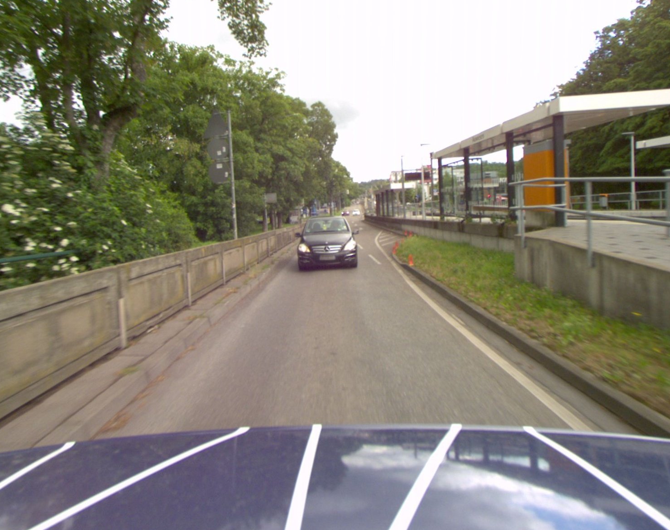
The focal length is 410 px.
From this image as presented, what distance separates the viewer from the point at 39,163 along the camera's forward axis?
299 inches

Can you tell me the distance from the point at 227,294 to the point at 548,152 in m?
7.50

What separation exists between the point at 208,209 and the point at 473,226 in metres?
14.7

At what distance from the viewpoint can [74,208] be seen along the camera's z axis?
26.6ft

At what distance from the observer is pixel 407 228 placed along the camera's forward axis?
2439cm

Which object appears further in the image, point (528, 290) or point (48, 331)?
point (528, 290)

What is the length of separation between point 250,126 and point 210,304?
25063mm

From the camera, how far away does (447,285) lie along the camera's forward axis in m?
8.86

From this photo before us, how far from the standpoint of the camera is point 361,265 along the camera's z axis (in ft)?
47.4

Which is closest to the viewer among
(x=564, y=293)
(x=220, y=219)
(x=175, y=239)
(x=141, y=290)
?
(x=141, y=290)

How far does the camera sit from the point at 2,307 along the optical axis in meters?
7.20

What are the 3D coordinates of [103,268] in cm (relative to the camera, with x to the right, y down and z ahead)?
(-477, 6, 834)

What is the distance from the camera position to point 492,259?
11.5 meters

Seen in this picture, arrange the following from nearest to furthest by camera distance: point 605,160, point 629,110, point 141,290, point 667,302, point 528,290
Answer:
point 667,302 < point 141,290 < point 528,290 < point 629,110 < point 605,160

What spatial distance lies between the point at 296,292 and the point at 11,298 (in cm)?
524

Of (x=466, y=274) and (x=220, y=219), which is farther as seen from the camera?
(x=220, y=219)

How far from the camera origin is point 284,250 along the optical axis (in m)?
18.9

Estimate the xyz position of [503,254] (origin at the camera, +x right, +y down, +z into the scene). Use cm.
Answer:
(471, -32, 1186)

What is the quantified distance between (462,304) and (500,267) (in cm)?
339

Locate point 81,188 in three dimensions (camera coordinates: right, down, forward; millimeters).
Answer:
(-5540, -1666, 8626)

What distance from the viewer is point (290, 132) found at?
33887mm

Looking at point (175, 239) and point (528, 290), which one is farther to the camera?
point (175, 239)

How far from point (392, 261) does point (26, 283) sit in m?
10.9
